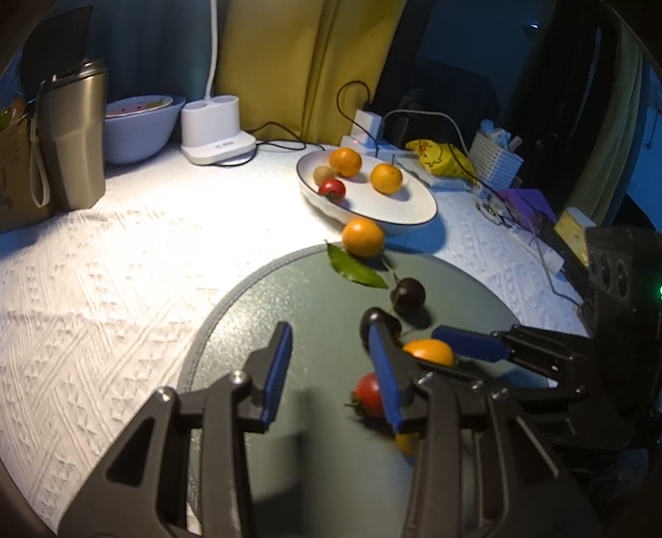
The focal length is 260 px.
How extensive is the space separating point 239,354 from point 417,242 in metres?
0.22

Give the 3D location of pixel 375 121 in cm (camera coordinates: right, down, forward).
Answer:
(7.9, -25.0, 37.6)

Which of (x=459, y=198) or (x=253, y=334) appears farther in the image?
(x=459, y=198)

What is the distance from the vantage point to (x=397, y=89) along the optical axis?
1.376 ft

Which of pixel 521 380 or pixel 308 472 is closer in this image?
pixel 308 472

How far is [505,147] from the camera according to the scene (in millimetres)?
410

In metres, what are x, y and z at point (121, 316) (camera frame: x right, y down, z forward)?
(-0.143, 0.033, 0.130)

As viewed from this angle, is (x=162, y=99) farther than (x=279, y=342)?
Yes

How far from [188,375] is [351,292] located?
0.13 meters

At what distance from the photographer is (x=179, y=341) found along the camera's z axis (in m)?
0.14

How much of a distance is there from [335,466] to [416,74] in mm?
638

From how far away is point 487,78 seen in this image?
444 mm

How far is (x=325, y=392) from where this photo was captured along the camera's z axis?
13.8cm

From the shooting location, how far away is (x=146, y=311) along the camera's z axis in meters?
0.14

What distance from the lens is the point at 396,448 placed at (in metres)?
0.12

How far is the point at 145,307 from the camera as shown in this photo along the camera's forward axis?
142 millimetres

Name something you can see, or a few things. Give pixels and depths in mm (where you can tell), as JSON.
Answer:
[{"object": "yellow packet", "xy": [439, 159], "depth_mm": 382}, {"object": "steel tumbler", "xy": [70, 141]}, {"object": "lilac bowl", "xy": [137, 128], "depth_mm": 207}, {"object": "white textured cloth", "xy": [104, 269]}, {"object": "white basket", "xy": [497, 159], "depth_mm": 408}]
